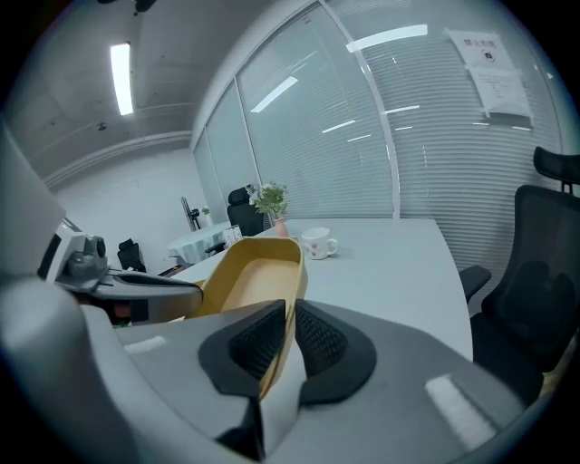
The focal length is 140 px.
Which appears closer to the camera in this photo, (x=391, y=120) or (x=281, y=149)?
(x=391, y=120)

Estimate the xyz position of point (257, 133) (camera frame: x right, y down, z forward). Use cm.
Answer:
(-28.7, -88.4, 106.0)

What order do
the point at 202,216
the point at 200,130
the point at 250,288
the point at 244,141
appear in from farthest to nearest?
the point at 202,216 > the point at 200,130 > the point at 244,141 > the point at 250,288

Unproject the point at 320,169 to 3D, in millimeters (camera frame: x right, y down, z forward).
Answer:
(200, -407, 841)

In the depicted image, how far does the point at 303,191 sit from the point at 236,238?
0.595m

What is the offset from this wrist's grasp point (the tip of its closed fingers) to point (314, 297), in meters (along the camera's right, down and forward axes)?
(0.064, 0.103, 0.198)

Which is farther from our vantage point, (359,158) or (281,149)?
(281,149)

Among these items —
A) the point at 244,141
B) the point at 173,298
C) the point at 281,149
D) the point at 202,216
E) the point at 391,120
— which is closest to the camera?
the point at 173,298

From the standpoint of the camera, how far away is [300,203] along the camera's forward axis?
1.061m

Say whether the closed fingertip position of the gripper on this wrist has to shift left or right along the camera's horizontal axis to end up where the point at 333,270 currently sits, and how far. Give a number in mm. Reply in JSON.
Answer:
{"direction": "right", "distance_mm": 136}

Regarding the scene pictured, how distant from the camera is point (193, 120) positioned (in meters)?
1.884

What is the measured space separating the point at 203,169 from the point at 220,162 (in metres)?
0.925

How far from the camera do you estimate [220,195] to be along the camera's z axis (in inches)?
81.48

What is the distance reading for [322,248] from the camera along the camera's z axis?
1.428ft

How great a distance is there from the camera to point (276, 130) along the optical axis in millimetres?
925

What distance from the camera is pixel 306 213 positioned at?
3.462 feet

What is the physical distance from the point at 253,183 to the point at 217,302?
138.4cm

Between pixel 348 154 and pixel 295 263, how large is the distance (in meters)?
0.778

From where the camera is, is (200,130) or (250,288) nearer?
(250,288)

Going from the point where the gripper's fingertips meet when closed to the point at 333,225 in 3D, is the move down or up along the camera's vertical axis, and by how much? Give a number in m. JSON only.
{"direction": "up", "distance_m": 0.092}

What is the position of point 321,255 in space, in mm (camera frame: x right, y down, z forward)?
(104, 77, 444)

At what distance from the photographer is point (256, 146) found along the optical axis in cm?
113.7

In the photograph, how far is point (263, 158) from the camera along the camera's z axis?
3.727ft

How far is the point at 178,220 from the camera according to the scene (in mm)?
2486

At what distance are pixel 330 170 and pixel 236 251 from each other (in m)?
0.815

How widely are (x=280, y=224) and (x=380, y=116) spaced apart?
74.5cm

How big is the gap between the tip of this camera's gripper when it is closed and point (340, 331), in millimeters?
56
